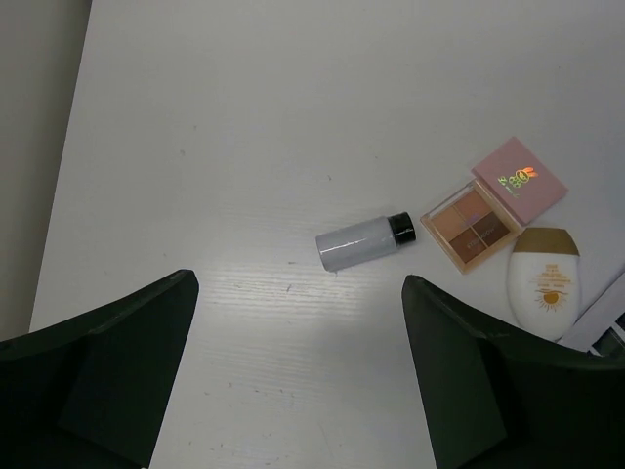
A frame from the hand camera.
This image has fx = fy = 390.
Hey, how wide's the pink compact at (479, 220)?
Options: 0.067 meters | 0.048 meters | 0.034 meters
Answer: 0.067 meters
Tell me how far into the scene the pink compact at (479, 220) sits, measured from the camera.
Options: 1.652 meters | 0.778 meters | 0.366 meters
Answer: 0.366 meters
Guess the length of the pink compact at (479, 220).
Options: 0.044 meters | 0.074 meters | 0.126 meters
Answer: 0.126 meters
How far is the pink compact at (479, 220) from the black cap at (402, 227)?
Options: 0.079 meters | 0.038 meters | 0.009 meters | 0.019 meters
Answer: 0.079 meters
